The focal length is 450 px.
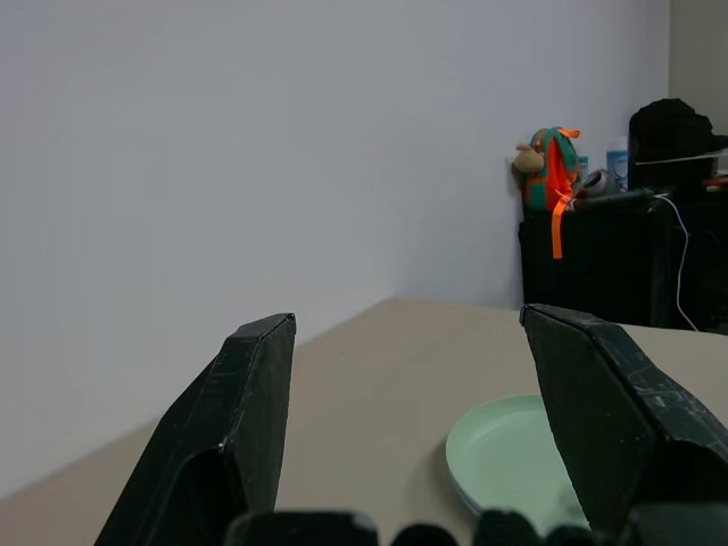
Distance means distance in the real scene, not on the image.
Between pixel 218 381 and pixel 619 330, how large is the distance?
6.8 centimetres

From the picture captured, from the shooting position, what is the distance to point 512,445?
1.346ft

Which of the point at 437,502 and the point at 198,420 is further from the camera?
the point at 437,502

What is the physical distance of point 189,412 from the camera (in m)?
0.066

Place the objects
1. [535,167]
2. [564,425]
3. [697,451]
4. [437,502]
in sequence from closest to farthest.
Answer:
[697,451] < [564,425] < [437,502] < [535,167]

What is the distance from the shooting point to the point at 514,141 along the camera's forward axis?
3.778 feet

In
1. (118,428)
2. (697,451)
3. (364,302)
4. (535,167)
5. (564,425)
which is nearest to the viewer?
(697,451)

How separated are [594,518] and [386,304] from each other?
76.1 centimetres

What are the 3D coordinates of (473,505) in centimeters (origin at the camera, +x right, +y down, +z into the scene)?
(8.6, 18.0, 34.8)

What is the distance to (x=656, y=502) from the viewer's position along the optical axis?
0.210 ft

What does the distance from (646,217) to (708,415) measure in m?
1.228

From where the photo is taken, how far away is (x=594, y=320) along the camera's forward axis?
83mm

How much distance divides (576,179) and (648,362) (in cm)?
126.6

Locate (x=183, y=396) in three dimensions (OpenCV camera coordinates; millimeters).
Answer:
(-28, 19, 69)

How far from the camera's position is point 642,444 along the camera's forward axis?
0.063 m

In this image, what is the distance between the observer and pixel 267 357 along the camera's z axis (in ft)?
0.260

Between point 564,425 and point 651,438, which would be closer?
point 651,438

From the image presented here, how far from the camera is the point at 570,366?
0.083m

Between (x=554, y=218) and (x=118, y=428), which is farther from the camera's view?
(x=554, y=218)

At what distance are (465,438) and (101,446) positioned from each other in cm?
44.1

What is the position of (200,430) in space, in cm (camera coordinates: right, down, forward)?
(-2.3, 2.2, 6.3)

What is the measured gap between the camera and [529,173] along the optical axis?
48.05 inches

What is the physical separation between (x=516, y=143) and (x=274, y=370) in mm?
1206
